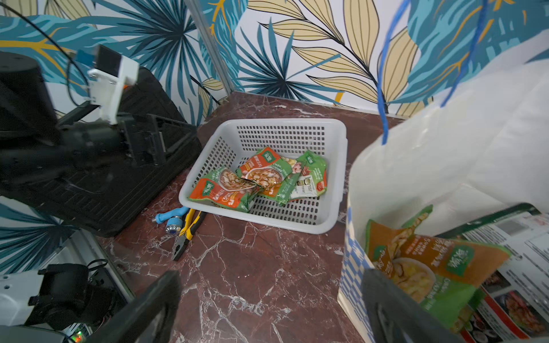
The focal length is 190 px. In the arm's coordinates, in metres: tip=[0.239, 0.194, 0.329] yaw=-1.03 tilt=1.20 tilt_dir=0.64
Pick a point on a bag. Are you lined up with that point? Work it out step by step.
Bag: pixel (462, 159)
Spot straight below the gripper: (315, 330)
Offset right in the image ≈ 0.242 m
Offset up in the image ≈ 0.167 m
Image right, in the arm's axes = (cos(yaw), sin(yaw)) = (cos(-1.03), sin(-1.03)) = (0.515, -0.857)
Image up, in the arm's axes = (-sin(yaw), cos(yaw)) = (0.857, 0.515)
Move = offset right × image right + offset up × image up = 0.242 × (0.515, -0.857) + 0.167 × (0.857, 0.515) = (0.268, -0.121) m
Target = tip + move = (0.239, 0.194) + (0.268, -0.121) = (0.507, 0.073) m
Distance to move = √(0.268² + (-0.121)²) = 0.294 m
Lined up (within 0.02 m)? 0.294 ≥ 0.02, so no
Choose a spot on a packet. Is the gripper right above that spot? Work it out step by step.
Packet: pixel (222, 188)
Spot straight below the gripper: (315, 330)
Offset right in the image ≈ -0.178 m
Offset up in the image ≈ 0.246 m
Image right, in the arm's axes = (cos(yaw), sin(yaw)) = (cos(-1.03), sin(-1.03)) = (0.515, -0.857)
Image up, in the arm's axes = (-sin(yaw), cos(yaw)) = (0.857, 0.515)
Move = offset right × image right + offset up × image up = -0.178 × (0.515, -0.857) + 0.246 × (0.857, 0.515) = (0.119, 0.279) m
Target = tip + move = (0.239, 0.194) + (0.119, 0.279) = (0.358, 0.473) m
Distance to move = √(0.119² + 0.279²) = 0.303 m
Lined up (within 0.02 m)? 0.303 ≥ 0.02, so no
